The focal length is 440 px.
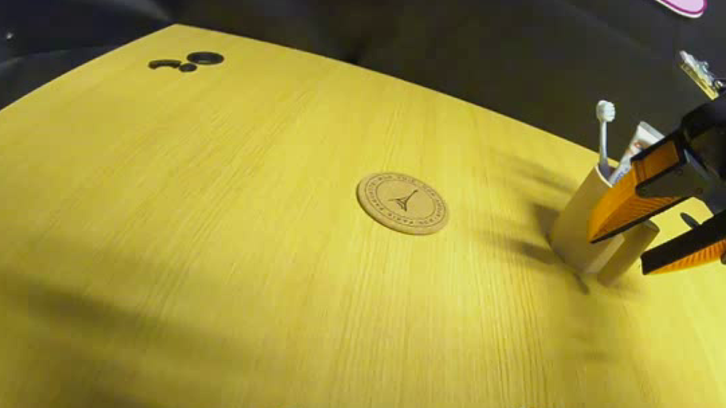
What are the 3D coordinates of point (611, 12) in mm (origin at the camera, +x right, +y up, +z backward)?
(340, 320, -481)

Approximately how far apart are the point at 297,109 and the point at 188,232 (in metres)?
0.243

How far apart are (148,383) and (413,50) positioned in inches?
22.69

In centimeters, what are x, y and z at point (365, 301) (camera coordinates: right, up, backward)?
(0.1, -7.4, -28.3)

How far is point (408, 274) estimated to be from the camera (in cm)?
31.6

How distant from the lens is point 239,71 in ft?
1.717

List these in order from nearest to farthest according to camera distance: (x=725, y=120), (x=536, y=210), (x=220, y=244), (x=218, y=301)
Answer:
1. (x=725, y=120)
2. (x=218, y=301)
3. (x=220, y=244)
4. (x=536, y=210)

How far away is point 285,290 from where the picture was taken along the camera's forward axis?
0.273m

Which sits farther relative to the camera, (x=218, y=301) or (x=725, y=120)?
(x=218, y=301)

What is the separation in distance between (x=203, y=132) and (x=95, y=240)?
177 mm

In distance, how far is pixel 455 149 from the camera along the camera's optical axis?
1.649 feet

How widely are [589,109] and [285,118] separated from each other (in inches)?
18.63

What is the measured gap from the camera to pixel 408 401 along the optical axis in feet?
0.740

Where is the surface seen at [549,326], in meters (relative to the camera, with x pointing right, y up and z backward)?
(0.148, -0.111, -0.306)

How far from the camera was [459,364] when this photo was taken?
258 millimetres

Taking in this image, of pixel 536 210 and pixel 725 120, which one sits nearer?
pixel 725 120

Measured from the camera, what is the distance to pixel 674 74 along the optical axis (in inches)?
20.31

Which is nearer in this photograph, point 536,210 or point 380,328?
point 380,328

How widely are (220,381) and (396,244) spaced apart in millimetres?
184

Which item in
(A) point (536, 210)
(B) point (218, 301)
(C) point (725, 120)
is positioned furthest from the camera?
(A) point (536, 210)

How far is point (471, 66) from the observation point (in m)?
0.600

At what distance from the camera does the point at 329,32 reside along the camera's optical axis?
595 millimetres

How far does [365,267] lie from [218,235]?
0.111m
